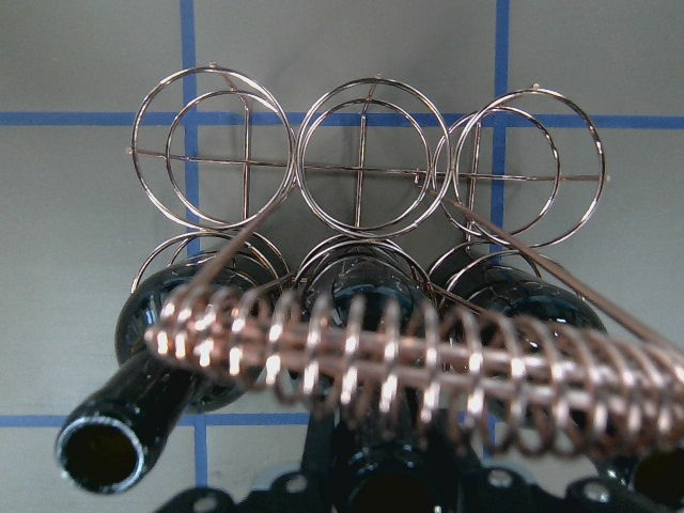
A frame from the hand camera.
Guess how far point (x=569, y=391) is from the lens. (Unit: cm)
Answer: 9.1 cm.
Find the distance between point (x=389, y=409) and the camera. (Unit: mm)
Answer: 133 mm.
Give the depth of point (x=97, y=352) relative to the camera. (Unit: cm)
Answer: 39.2 cm.
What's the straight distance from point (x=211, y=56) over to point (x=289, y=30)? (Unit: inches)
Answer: 2.4 in.
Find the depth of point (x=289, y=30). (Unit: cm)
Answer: 36.7 cm.
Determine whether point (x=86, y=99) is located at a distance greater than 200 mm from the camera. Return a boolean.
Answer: True
